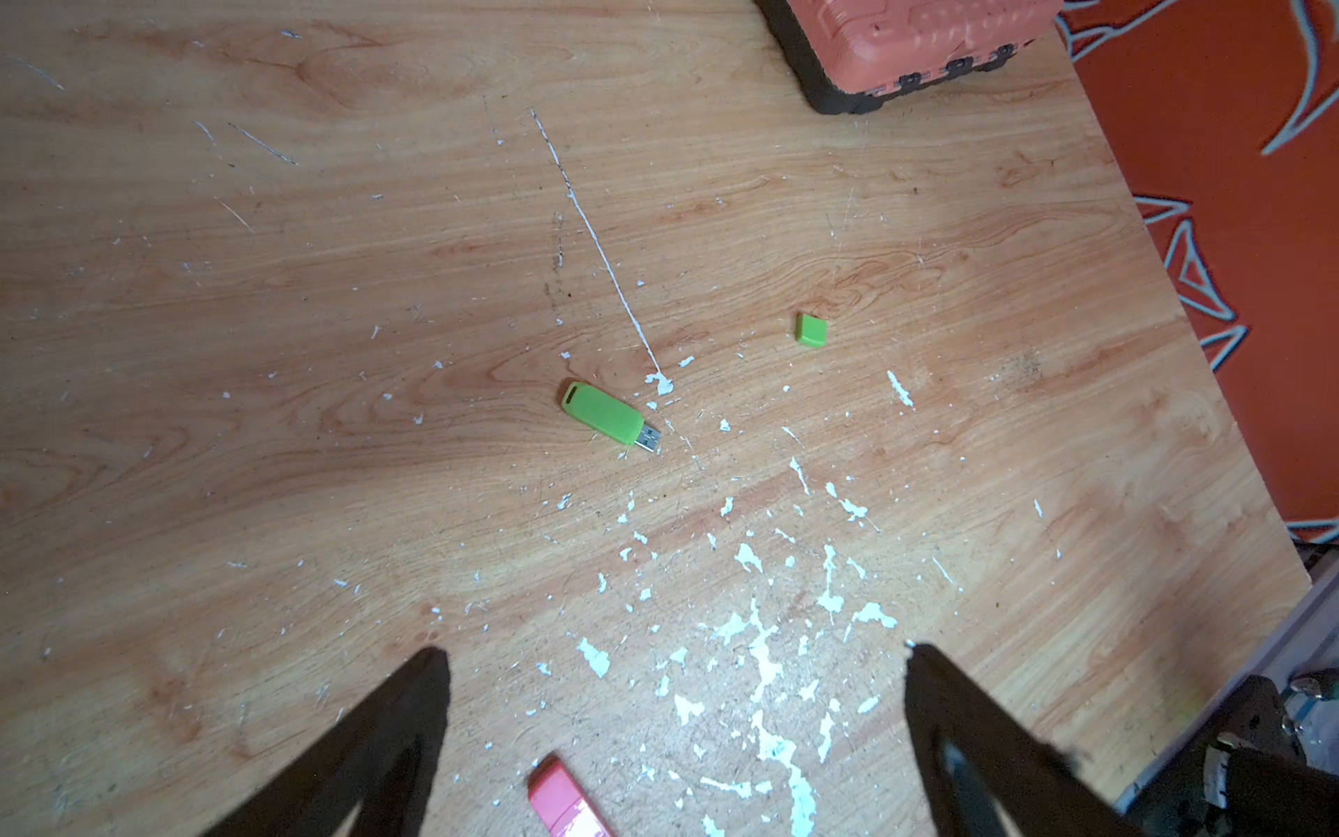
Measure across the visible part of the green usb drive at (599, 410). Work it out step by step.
Real size ~ 5.6 cm
Edges: (566, 393), (658, 441)
Size in the image = sqrt((658 - 566)**2 + (441 - 393)**2) = 104 px
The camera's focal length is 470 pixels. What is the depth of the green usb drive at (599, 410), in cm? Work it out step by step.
Distance from the camera = focal length * real size / size in the image = 470 * 5.6 / 104 = 25.3 cm
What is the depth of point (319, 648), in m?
0.20
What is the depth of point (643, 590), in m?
0.25
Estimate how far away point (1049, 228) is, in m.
0.42
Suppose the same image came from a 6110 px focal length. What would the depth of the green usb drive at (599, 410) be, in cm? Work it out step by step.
Distance from the camera = focal length * real size / size in the image = 6110 * 5.6 / 104 = 329.0 cm
